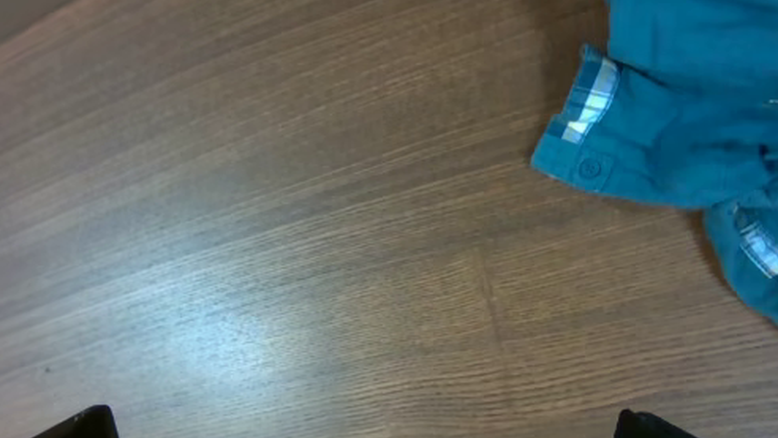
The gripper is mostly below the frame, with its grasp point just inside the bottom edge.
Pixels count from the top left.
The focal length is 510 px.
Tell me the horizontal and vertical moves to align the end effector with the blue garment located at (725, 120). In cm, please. 16.5 centimeters right, 2.5 centimeters up
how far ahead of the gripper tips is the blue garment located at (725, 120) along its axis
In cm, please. 17.5 centimeters
